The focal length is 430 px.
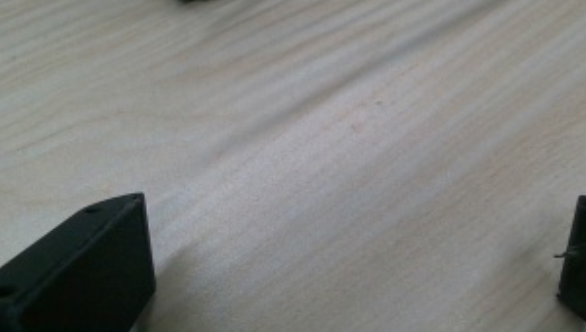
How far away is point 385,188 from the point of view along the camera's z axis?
109 mm

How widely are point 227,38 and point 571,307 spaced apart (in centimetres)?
12.0

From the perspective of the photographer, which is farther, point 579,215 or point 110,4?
point 110,4

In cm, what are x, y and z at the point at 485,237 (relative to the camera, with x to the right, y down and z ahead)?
(4.8, 1.8, 10.1)

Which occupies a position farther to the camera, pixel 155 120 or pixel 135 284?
pixel 155 120

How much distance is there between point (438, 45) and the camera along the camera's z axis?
0.131m

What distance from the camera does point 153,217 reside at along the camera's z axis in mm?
110

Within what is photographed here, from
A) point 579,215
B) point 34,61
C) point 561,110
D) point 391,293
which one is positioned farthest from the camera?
point 34,61

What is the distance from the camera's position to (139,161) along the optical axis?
0.118 m

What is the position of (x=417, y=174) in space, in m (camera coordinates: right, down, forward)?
(0.033, 0.002, 0.110)

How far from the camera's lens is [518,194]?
106 mm

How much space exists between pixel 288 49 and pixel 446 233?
73 mm

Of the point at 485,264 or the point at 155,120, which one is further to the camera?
the point at 155,120

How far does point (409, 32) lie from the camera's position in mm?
134

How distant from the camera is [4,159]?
12.1 centimetres

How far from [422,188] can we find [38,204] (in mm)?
100

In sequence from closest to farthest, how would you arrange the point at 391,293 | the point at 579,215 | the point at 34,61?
the point at 579,215
the point at 391,293
the point at 34,61

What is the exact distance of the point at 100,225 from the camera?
71 millimetres

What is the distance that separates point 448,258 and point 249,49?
0.085 meters

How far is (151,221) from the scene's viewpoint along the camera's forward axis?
0.108m

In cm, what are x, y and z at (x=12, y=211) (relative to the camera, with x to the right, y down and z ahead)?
(-7.2, 1.2, 11.3)

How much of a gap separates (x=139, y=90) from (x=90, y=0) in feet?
0.147
